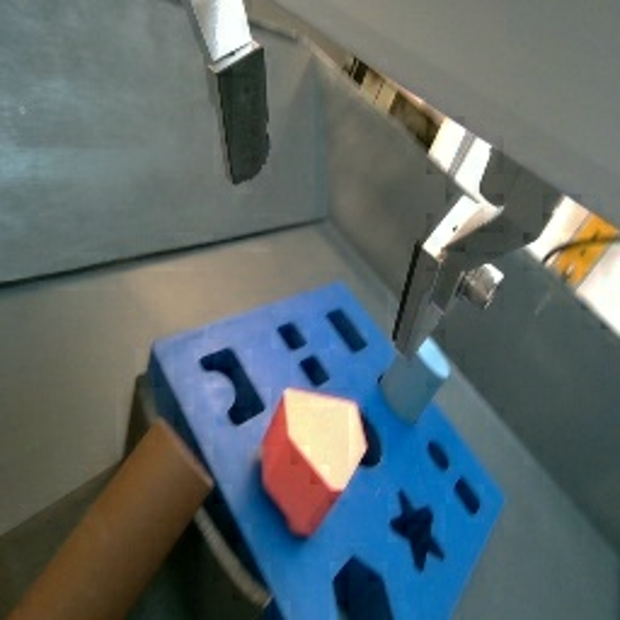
Compute the depth of point (233, 296) in camera coordinates.
Answer: About 16.4 in.
How far is point (233, 296) to point (422, 441)?
Answer: About 8.8 in.
What's the distance to point (30, 362) from the camera position?
Answer: About 10.9 in.
Point (119, 582): more than 20 in from the lens or not?
Answer: Nope.
What's the camera depth reading for point (422, 441)?
Answer: About 13.2 in.
Which is farther away in this picture, point (146, 398) or point (577, 405)?
Answer: Point (577, 405).
